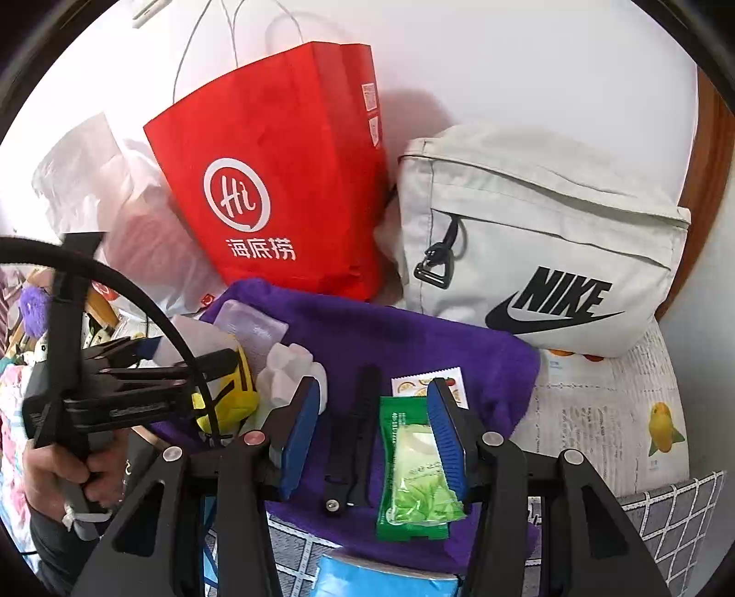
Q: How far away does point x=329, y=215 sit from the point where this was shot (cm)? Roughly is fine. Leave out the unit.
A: 23
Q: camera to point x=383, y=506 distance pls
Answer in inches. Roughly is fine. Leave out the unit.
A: 7
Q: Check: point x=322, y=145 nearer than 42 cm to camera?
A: yep
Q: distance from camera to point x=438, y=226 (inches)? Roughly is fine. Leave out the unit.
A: 9
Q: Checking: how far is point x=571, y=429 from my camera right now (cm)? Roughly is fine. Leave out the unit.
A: 20
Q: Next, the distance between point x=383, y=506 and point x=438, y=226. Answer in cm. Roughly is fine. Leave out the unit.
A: 23
